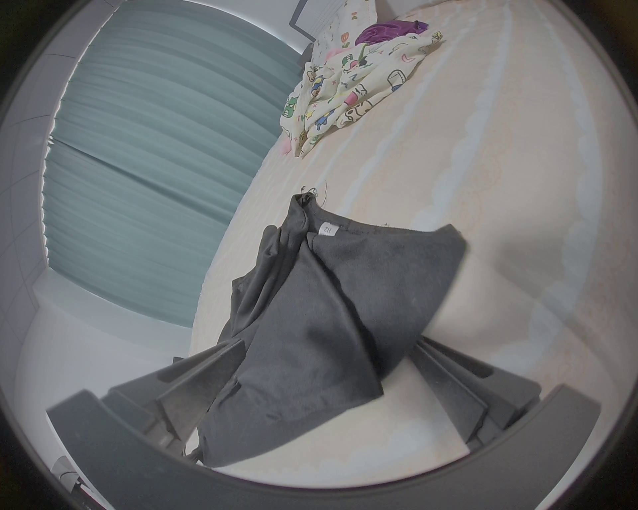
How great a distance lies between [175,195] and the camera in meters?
1.184

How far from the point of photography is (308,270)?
0.427 feet

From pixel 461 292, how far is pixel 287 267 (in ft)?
0.438

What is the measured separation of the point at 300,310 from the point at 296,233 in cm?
7.0

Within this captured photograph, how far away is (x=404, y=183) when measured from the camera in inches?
4.25

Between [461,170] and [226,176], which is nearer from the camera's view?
[461,170]

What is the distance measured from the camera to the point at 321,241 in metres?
0.136

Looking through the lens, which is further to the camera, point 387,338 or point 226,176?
point 226,176

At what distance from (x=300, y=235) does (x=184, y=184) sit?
1630mm

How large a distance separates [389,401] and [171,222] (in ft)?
6.195

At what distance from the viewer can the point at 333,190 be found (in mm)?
177

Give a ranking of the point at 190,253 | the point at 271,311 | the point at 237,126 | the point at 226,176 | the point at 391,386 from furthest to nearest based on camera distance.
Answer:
the point at 190,253
the point at 226,176
the point at 237,126
the point at 271,311
the point at 391,386

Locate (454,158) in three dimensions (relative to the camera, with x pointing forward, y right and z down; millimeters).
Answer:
(82, 85, -60)

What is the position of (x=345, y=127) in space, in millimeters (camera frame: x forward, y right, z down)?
(216, 38, -185)

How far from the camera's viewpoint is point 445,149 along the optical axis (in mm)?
88

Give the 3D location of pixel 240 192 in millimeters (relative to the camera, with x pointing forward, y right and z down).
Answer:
(1405, -694, -556)

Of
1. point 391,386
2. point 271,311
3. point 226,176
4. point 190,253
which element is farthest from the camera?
point 190,253

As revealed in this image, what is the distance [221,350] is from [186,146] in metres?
1.674

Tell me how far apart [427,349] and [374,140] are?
0.181 m

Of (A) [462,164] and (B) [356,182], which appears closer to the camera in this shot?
(A) [462,164]

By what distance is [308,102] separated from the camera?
0.808ft

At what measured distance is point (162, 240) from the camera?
1.322 metres

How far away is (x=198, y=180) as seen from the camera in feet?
3.979
